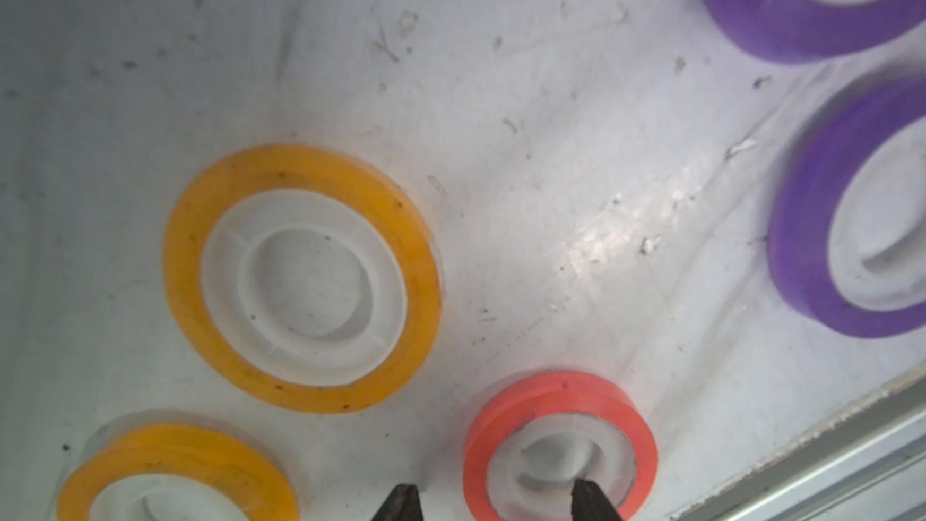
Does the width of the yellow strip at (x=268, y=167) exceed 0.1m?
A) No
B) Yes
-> A)
